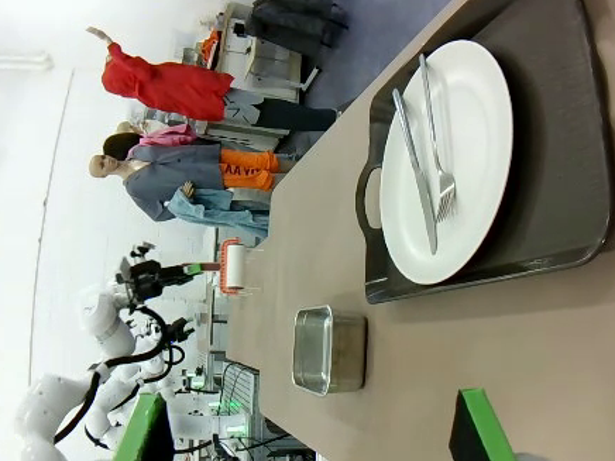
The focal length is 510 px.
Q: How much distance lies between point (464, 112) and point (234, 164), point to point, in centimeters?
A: Approx. 338.6 centimetres
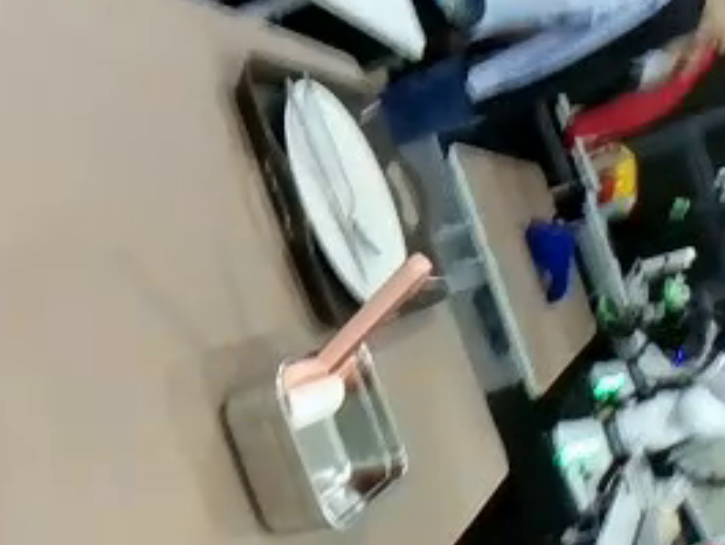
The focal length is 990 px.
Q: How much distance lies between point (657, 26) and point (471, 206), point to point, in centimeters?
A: Approx. 67.1 centimetres
